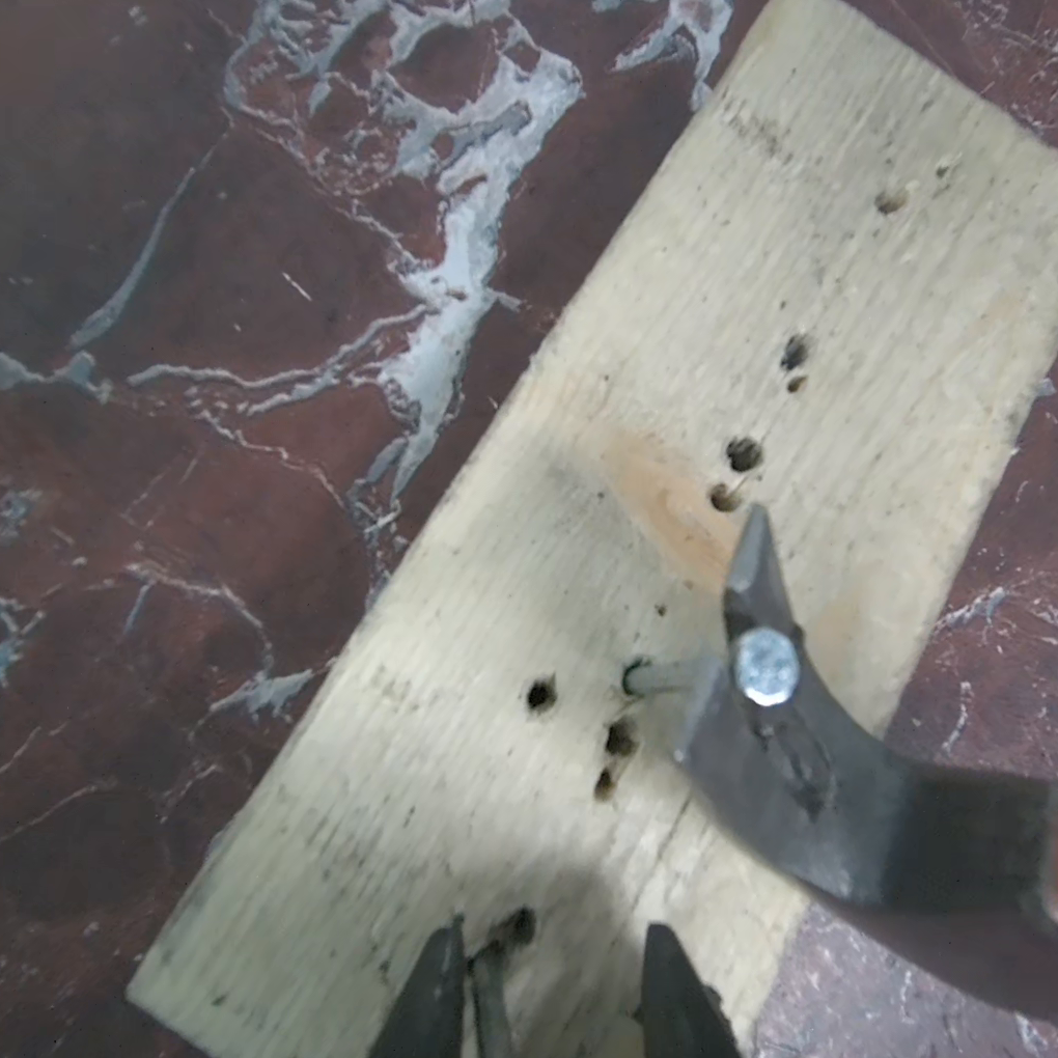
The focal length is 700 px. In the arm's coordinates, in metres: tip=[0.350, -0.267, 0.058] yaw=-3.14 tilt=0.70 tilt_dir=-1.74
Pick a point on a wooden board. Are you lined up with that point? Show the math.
Wooden board: pixel (854, 214)
Going straight down, the gripper lands at: (545, 941)
Gap right in the image ~ 0.057 m
Gap up in the image ~ 0.116 m
Image right, in the arm's axes = (cos(yaw), sin(yaw)) = (cos(-3.14), sin(-3.14)) = (-1.000, -0.002)
Image up, in the arm's axes = (-sin(yaw), cos(yaw)) = (0.002, -1.000)
Move = gap right * image right + gap up * image up = 0.057 * (-1.000, -0.002) + 0.116 * (0.002, -1.000) = (-0.057, -0.116) m
Goal = tip + move = (0.350, -0.267) + (-0.057, -0.116) = (0.293, -0.383) m
Length of the move = sqrt((-0.057)**2 + (-0.116)**2) = 0.129 m
Lined up (within 0.02 m)? 0.129 >= 0.02, so no
